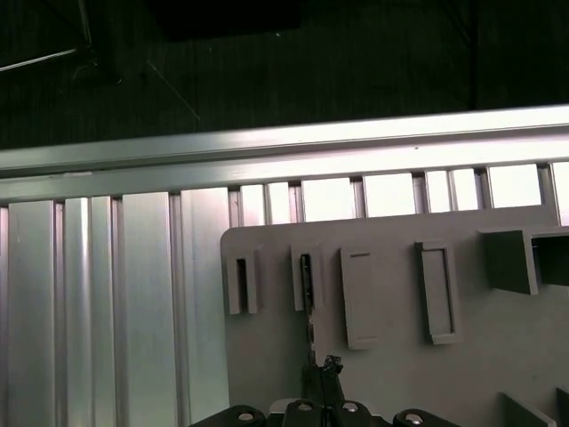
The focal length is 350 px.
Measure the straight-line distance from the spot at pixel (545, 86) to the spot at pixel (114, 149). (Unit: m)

1.238

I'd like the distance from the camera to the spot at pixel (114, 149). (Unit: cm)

22.8

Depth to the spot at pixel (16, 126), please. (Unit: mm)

1094

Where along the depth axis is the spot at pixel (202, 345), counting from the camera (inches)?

8.7

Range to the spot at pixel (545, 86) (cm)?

102.7

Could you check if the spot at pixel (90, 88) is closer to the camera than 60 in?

Yes.

